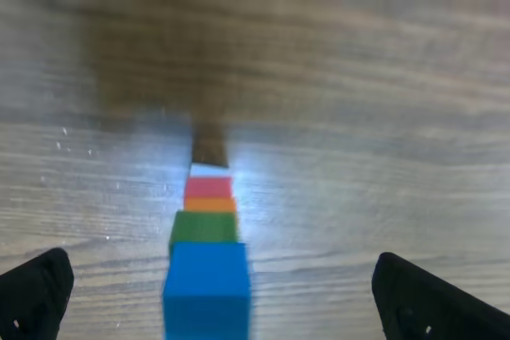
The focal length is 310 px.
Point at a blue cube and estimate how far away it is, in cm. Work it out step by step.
Location: (208, 286)
Edge pixels: (163, 290), (249, 290)
Size in pixels = 249 − 163 = 86 px
Physical size ≈ 2.6 cm
Distance = focal length × physical size ÷ size in pixels = 310 × 2.6 ÷ 86 = 9.4 cm
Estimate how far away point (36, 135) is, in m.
0.197
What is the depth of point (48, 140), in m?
0.198
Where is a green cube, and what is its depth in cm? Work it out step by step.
Location: (199, 227)
Edge pixels: (172, 232), (235, 221)
Size in pixels = √((235 − 172)² + (232 − 221)²) = 64 px
Physical size ≈ 2.6 cm
Distance = focal length × physical size ÷ size in pixels = 310 × 2.6 ÷ 64 = 12.6 cm
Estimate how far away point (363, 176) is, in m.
0.212
